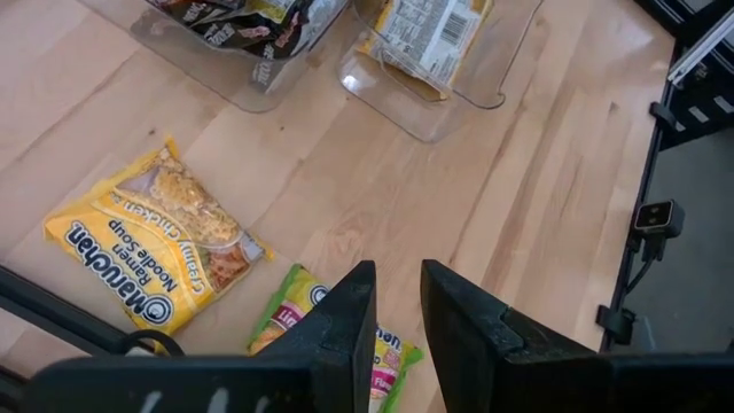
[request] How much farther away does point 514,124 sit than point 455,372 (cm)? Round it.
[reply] 41 cm.
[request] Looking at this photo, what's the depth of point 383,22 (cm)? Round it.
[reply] 40 cm.
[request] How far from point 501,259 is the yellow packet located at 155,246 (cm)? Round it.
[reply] 35 cm.
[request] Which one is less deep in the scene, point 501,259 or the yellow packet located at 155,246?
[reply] The yellow packet located at 155,246.
